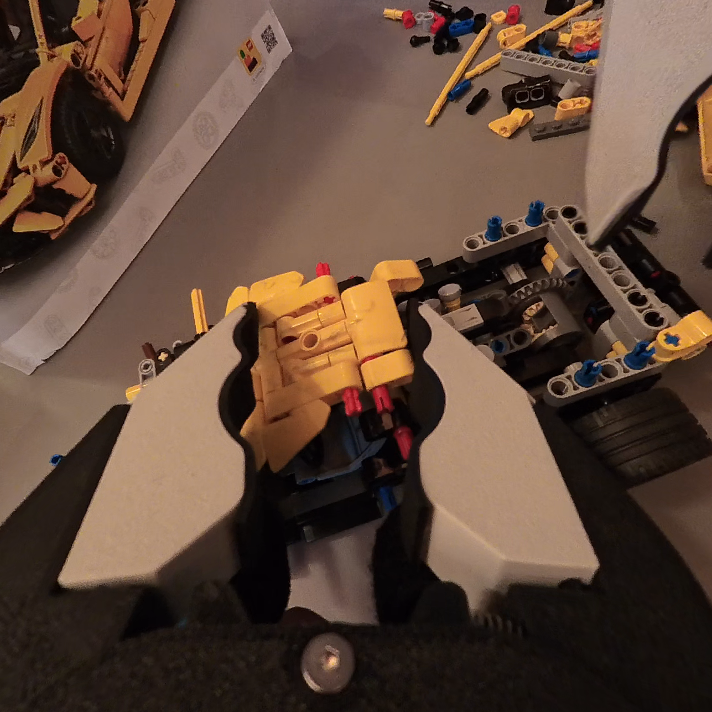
how far apart pixel [5, 393] and pixel [270, 405]
Measure in inches.
7.6 inches.
What's the range from the camera to pixel [270, 405], in inches?
5.1 inches.
Does the camera see pixel [189, 545] from a shorter distance than pixel [17, 465]?
Yes.
What's the as-the-crow-flies distance from pixel [95, 429] to pixel [189, 545], in inches?
1.4 inches.
If you measured straight from pixel [381, 535] to pixel [17, 465] with a ruler, what would you get, in inches?
7.2 inches.
Does pixel [5, 393] or pixel [381, 535] sit farther from the camera?
Pixel [5, 393].
Checking: how far is pixel [95, 429] from my camera right now, in inches?
3.4 inches.
Give me the range from the camera to pixel [0, 384]. Measure in inches.
9.3 inches.
